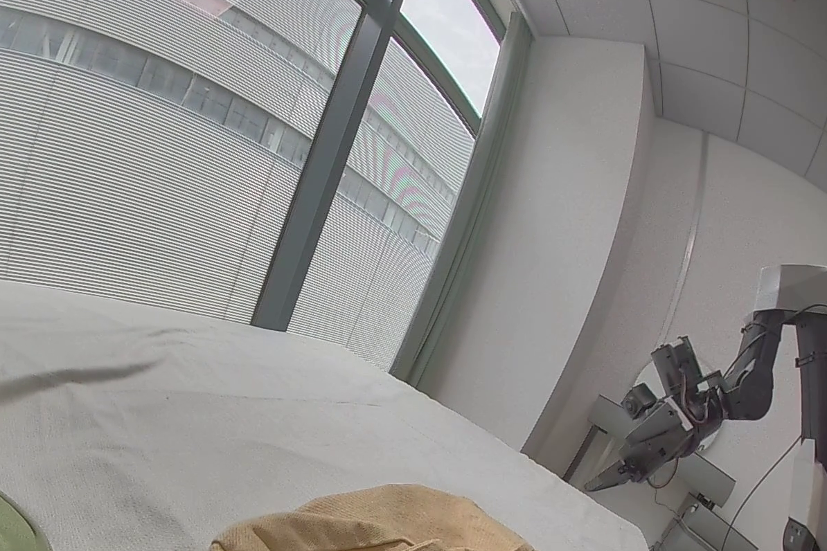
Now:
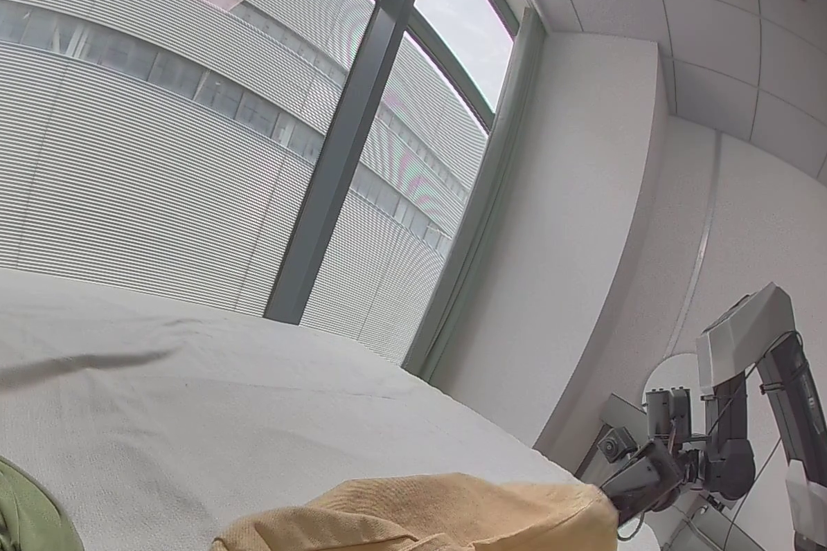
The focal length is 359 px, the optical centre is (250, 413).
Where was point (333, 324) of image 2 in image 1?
[322, 328]
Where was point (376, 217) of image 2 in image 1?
[364, 221]
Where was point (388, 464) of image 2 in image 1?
[370, 474]
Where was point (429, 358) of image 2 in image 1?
[417, 361]
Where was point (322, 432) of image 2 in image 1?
[303, 443]
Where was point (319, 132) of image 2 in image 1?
[307, 137]
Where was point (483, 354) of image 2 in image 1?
[470, 358]
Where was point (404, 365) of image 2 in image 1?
[392, 369]
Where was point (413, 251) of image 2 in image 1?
[400, 254]
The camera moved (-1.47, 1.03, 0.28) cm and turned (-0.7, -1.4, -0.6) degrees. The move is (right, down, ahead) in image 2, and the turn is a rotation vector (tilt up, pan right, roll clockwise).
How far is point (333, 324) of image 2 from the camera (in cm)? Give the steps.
In image 1: (322, 328)
Lens distortion: small
Corrected for the turn = (322, 328) rotated by (0.7, 1.4, 0.6) degrees = (332, 324)
Shift in x = 332 - 333 = -1 px, too small to triangulate
Estimated depth: about 166.6 cm
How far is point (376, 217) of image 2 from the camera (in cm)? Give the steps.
In image 1: (364, 221)
Lens distortion: too large to triangulate
Estimated depth: about 148.9 cm
